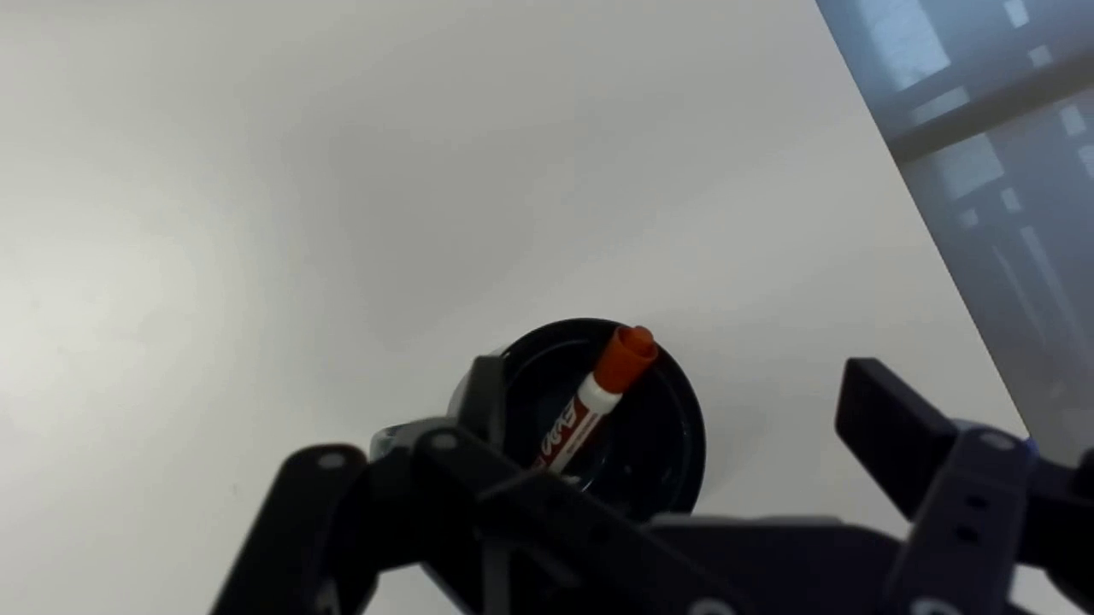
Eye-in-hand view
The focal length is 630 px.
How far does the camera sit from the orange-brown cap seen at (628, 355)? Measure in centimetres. 23.9 centimetres
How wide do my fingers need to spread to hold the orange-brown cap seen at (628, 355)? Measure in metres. 0.017 metres
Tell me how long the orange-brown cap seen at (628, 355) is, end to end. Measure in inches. 1.2 inches
